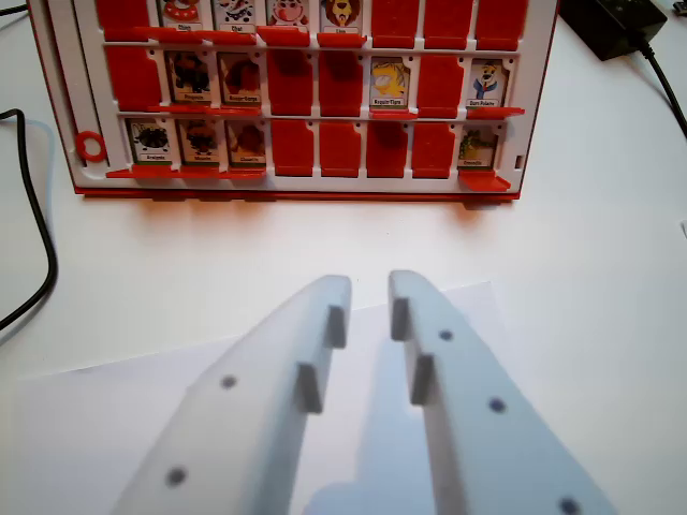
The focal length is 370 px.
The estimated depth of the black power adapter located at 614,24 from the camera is 310 mm.
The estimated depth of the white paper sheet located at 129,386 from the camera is 211 mm.
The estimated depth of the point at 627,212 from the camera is 271 mm.
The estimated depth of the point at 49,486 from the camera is 189 mm.
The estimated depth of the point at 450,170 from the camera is 255 mm.
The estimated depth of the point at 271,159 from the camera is 249 mm.
